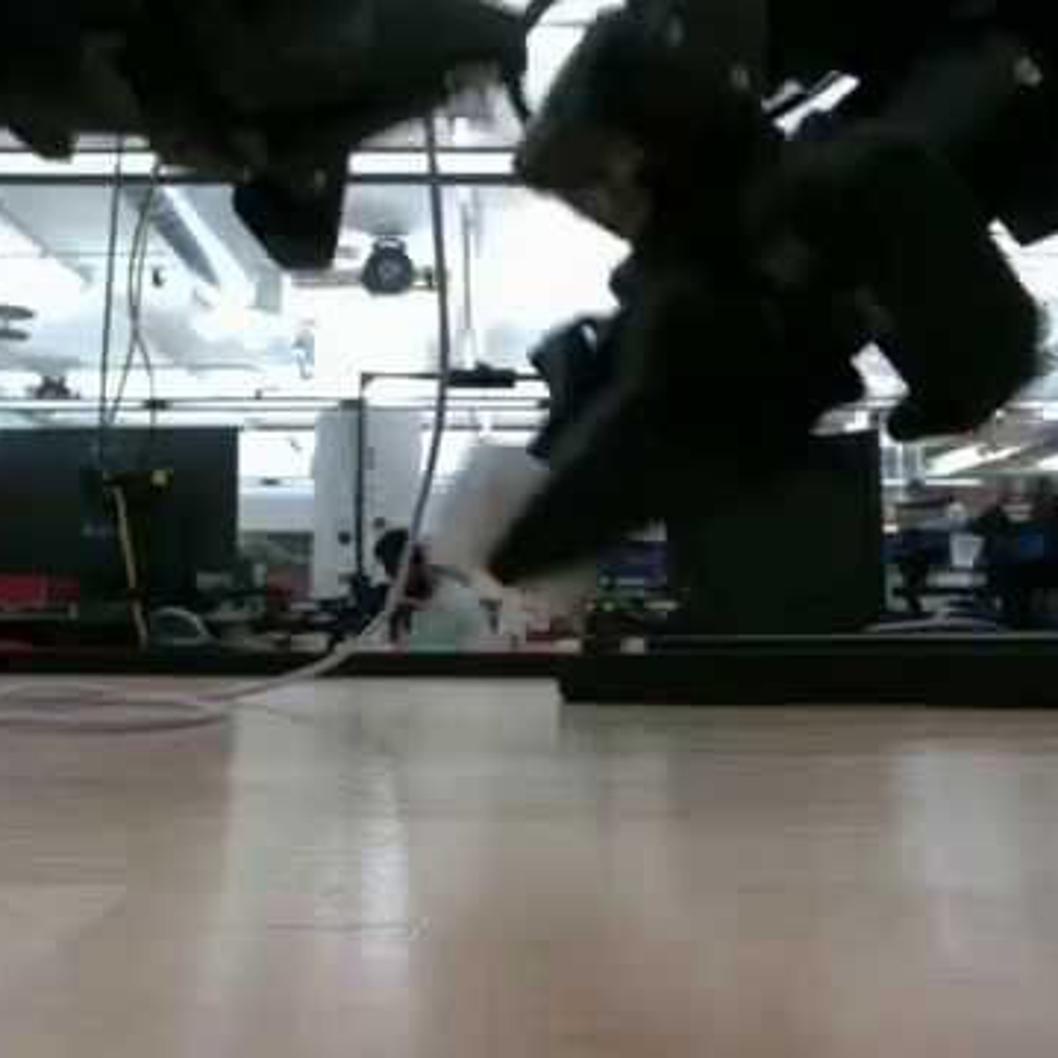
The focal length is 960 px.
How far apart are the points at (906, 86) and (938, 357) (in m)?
0.12
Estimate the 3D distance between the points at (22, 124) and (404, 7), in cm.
11.6
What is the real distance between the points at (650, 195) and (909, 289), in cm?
10.1
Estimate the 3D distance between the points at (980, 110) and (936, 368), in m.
0.12
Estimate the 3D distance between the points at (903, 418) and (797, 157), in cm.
5.7
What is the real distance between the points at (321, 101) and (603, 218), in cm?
8.5
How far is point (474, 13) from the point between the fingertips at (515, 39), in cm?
1.3
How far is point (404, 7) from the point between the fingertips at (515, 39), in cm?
3.0
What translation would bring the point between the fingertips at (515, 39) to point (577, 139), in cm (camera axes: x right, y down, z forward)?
1.6, 2.9, -0.6
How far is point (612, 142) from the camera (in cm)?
24.0
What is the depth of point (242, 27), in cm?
23.3
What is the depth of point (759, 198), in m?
0.18
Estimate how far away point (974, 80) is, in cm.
25.6
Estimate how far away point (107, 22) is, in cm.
24.0
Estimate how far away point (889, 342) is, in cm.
21.0
